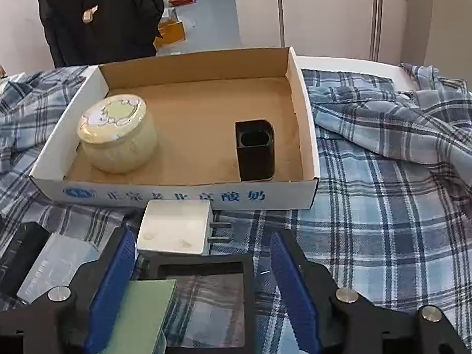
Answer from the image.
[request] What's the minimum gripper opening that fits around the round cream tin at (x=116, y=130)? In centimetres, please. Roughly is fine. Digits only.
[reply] 7
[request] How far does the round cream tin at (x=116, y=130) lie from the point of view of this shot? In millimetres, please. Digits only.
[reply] 254
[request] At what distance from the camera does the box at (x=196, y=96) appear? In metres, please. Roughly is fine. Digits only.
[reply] 0.34
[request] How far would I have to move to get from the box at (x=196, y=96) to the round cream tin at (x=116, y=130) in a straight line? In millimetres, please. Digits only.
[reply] 121
